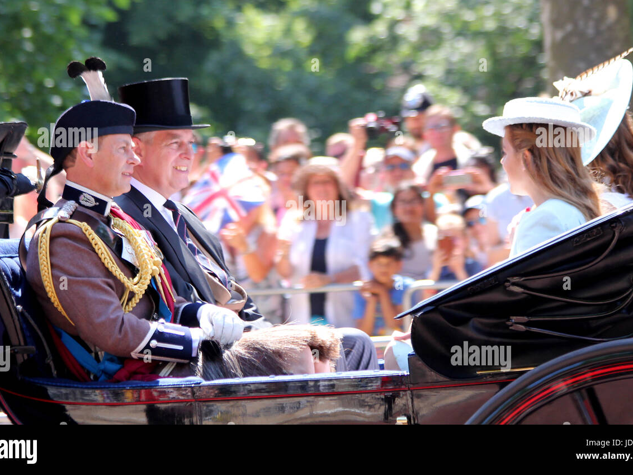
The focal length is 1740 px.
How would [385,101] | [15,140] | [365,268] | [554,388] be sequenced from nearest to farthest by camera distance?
[554,388] < [15,140] < [365,268] < [385,101]

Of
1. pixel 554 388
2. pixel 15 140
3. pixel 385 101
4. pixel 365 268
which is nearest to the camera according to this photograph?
pixel 554 388

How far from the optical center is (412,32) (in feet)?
73.3

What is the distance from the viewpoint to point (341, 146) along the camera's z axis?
12.1 metres

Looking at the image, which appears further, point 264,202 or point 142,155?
point 264,202

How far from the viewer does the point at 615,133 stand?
23.1 ft

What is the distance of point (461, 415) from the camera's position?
5.05 metres

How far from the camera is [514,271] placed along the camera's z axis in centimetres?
491

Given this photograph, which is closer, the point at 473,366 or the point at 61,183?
the point at 473,366

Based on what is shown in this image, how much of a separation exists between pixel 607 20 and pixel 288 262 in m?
2.78

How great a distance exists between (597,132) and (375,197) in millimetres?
3972

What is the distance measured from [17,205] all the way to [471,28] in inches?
449

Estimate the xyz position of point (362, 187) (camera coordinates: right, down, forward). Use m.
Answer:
(0.30, -0.32, 11.14)

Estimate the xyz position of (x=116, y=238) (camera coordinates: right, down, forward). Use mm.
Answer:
(-653, 4, 5660)

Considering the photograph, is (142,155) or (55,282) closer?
(55,282)

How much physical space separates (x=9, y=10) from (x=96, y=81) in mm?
7096

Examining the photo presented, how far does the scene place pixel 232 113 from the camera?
23515 mm

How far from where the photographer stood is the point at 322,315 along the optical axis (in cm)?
1009

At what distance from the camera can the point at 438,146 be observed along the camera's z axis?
11.4 meters

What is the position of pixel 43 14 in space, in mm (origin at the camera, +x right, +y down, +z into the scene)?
(-2060, -1678, 13093)

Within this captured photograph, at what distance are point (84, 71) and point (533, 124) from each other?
5.22 ft

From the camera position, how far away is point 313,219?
10289mm

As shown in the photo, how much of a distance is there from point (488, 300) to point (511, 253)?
1.10 metres
